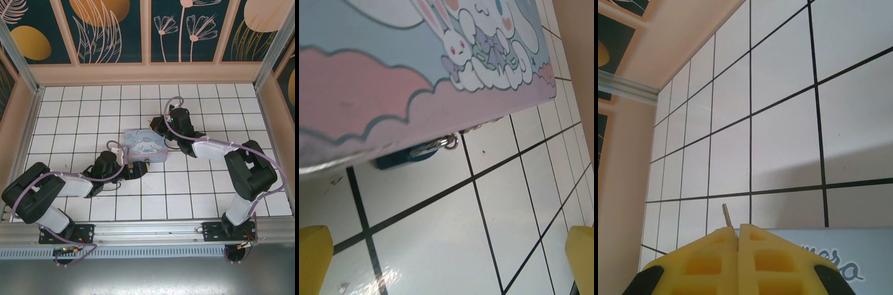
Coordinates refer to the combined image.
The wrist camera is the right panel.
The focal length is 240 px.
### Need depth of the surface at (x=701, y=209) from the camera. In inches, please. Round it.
15 in

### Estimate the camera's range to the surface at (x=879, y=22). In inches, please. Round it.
8 in

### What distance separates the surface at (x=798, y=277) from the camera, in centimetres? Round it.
6 cm

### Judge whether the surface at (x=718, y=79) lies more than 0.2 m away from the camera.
Yes

